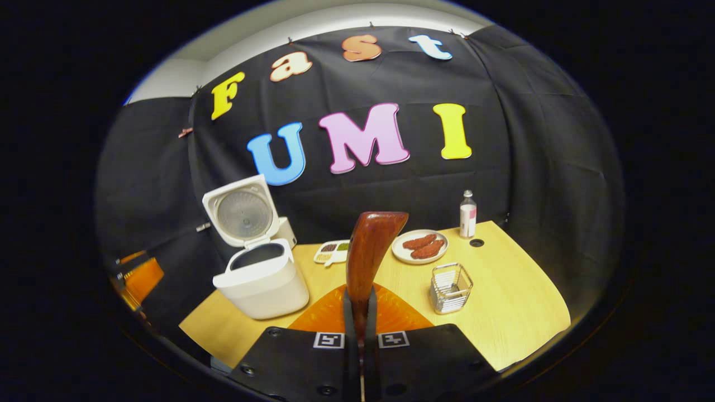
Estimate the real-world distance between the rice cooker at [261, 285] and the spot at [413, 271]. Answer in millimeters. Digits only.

417

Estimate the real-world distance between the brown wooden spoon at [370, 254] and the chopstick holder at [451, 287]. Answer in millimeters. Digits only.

376

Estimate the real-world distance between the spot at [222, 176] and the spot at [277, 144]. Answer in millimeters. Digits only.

385

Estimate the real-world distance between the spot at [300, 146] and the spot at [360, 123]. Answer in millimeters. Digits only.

299

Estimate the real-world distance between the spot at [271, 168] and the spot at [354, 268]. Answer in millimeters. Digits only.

865

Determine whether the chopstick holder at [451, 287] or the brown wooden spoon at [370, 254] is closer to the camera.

brown wooden spoon

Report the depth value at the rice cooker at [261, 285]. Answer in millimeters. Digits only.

326

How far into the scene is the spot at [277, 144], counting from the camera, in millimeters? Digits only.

770

